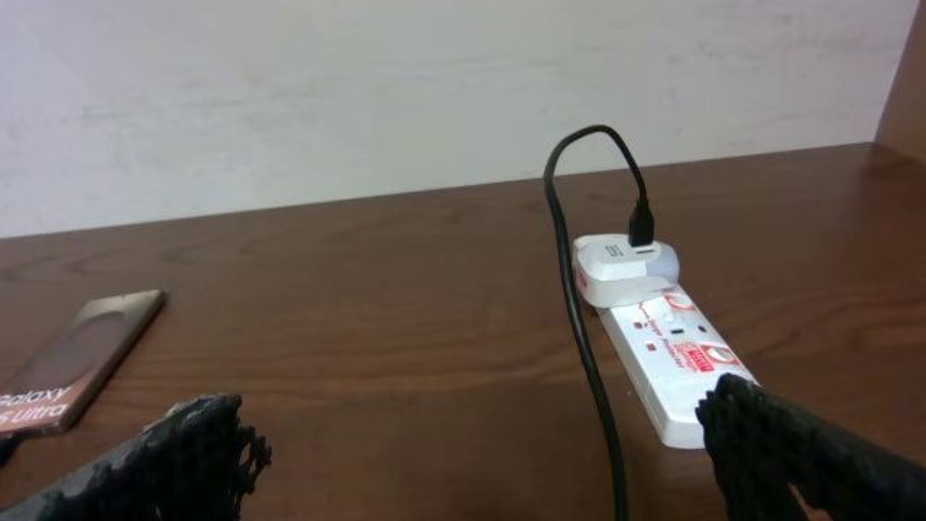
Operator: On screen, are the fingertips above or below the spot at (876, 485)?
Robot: The fingertips appear above the spot at (876, 485) in the picture.
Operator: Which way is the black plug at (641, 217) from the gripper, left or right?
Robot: The black plug at (641, 217)? right.
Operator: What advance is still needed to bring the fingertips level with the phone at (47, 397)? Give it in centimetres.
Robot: 19.4 centimetres ahead.
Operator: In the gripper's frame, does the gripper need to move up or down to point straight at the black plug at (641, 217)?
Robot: Move the gripper down.
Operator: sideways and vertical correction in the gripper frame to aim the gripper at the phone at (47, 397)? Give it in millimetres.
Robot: Move 304 millimetres left and 163 millimetres down.
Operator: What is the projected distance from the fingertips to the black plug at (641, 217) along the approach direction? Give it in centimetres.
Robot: Roughly 24.3 centimetres.
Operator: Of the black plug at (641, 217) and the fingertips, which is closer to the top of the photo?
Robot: The black plug at (641, 217) is closer to the top edge than the fingertips.
